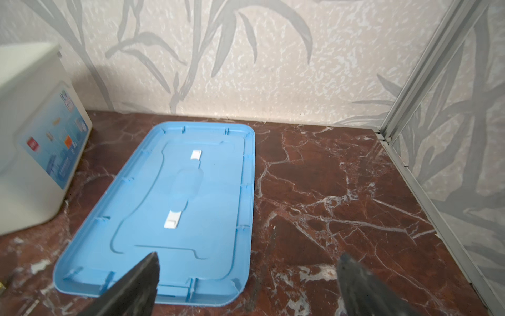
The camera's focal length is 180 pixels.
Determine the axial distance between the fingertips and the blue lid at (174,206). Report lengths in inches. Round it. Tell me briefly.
7in or so.
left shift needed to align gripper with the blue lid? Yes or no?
Yes
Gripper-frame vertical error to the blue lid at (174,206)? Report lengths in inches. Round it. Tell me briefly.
Shift 4in down.
